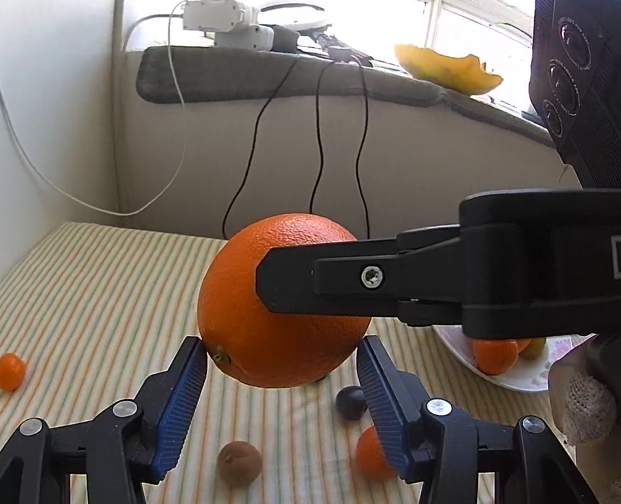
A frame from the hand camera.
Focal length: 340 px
pixel (265, 51)–pixel (436, 214) distance (centimetres): 35.2
pixel (471, 433) depth (centimetres): 6.6
distance camera to pixel (481, 379) (centimetres): 24.7
pixel (151, 353) or pixel (436, 214) nearer camera: pixel (151, 353)
farther target (pixel (265, 51), pixel (222, 208)): pixel (222, 208)
pixel (389, 141) z-depth (centimetres): 44.4
